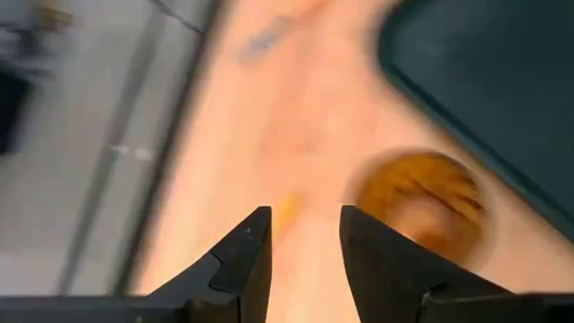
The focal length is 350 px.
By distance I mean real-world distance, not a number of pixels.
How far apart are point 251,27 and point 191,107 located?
135mm

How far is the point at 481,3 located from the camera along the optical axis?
360 millimetres

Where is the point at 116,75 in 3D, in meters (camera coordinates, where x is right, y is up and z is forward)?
(-0.927, 0.471, 1.854)

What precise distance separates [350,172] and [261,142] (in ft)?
0.38

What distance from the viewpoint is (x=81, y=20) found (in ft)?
6.78

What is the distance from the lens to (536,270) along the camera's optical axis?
0.30 metres

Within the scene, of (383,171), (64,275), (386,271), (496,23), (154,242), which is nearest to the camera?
(386,271)

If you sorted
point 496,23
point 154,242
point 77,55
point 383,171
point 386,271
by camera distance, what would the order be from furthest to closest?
1. point 77,55
2. point 154,242
3. point 496,23
4. point 383,171
5. point 386,271

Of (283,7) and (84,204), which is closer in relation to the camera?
(283,7)

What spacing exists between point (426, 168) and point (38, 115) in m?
2.38

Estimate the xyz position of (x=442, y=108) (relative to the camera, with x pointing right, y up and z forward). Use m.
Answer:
(0.158, 0.054, 0.352)

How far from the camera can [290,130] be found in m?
0.41

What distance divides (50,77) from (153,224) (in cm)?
212.0

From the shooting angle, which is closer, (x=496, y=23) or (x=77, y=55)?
(x=496, y=23)

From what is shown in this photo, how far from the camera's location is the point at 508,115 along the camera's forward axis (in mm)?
331

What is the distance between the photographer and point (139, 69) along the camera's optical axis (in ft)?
5.91

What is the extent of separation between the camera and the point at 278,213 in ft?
1.28

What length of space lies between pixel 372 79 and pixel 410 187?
0.16m

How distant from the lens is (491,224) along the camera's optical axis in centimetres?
31.9

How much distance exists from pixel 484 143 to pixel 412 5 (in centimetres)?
17.4

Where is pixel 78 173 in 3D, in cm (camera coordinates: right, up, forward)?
(-111.0, -6.3, 180.8)

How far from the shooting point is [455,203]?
0.26 metres

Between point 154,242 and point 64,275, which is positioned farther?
point 64,275
